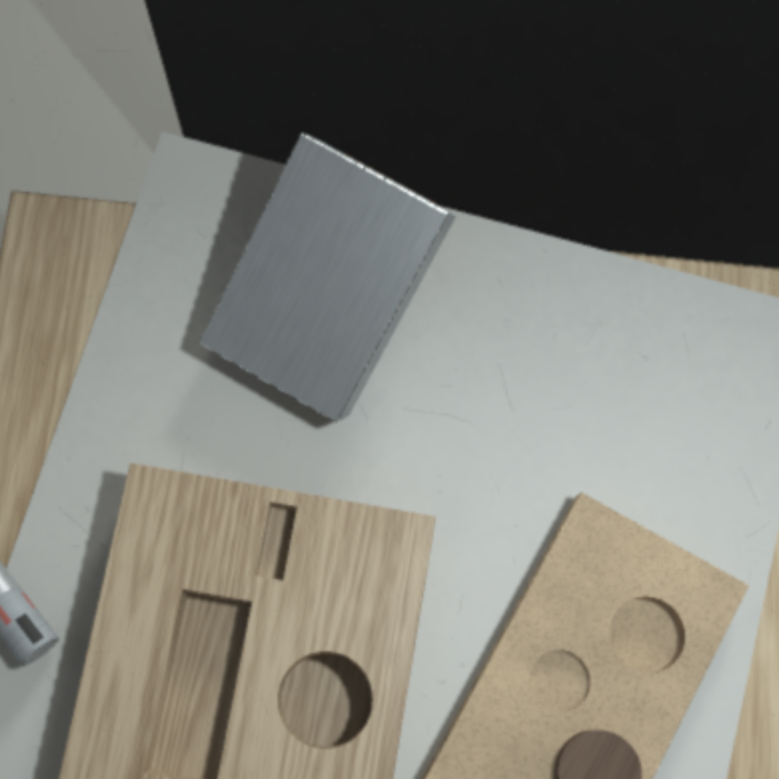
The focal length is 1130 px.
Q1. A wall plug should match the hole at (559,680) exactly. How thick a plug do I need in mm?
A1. 28 millimeters.

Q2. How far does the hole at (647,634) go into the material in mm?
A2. 10 millimeters.

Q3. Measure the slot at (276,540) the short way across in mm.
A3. 13 millimeters.

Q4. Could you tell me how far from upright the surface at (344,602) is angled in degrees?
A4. 90°.

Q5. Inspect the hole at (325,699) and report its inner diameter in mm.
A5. 43 millimeters.

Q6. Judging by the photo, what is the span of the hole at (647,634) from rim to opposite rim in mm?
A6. 35 millimeters.

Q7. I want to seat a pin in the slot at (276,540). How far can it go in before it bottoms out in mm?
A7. 13 millimeters.

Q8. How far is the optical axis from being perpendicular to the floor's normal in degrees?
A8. 74°.

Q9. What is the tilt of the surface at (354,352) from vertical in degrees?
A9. 64°.

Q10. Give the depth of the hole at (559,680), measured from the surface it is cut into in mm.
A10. 4 millimeters.

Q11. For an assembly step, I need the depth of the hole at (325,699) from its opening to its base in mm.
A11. 29 millimeters.

